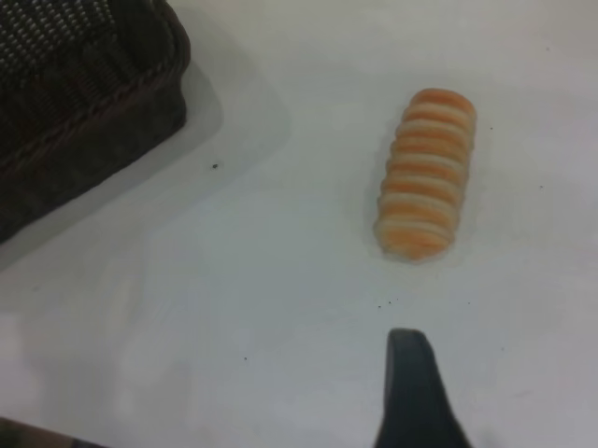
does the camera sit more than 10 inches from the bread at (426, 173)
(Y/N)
Y
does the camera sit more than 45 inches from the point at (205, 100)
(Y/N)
N
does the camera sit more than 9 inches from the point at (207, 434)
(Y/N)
Y
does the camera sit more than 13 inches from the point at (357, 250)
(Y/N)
Y
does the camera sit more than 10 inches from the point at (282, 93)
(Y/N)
Y
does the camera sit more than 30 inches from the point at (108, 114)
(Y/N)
N
